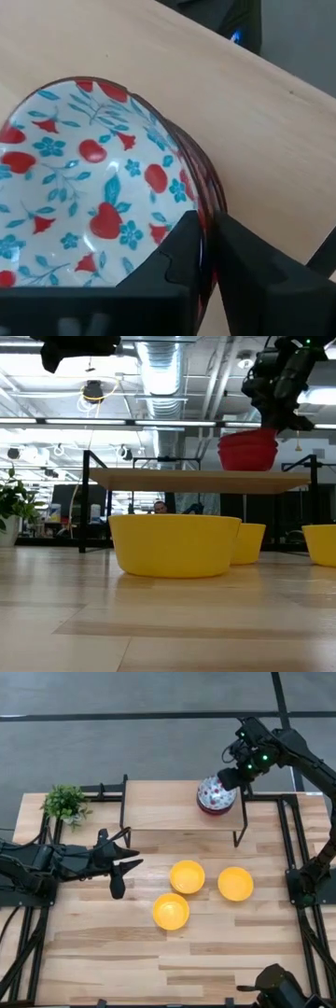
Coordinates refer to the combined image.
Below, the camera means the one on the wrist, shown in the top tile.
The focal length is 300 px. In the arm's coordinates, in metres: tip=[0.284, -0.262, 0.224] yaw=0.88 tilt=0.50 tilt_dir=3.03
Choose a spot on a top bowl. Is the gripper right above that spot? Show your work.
Top bowl: at (87, 202)
Where the gripper would land: (234, 206)
Error right in the picture: about -0.073 m
Error up in the picture: about 0.005 m
Picture right, in the arm's axes = (cos(yaw), sin(yaw)) = (cos(0.88), sin(0.88)) = (0.637, 0.771)
Picture up, in the arm's axes = (-sin(yaw), cos(yaw)) = (-0.771, 0.637)
Move = error right * picture right + error up * picture up = -0.073 * (0.637, 0.771) + 0.005 * (-0.771, 0.637) = (-0.050, -0.053) m
Goal = tip + move = (0.284, -0.262) + (-0.050, -0.053) = (0.234, -0.315) m
Distance to move = sqrt((-0.050)^2 + (-0.053)^2) = 0.073 m
Lined up (within 0.02 m)? 0.073 >= 0.02, so no
